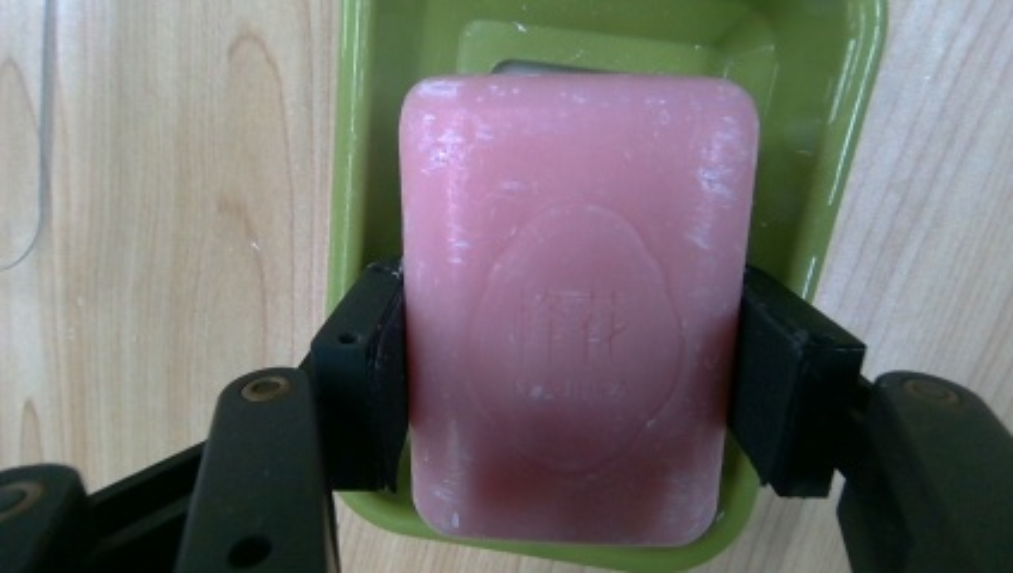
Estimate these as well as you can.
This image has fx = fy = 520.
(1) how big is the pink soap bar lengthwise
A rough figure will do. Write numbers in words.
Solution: Seven centimetres
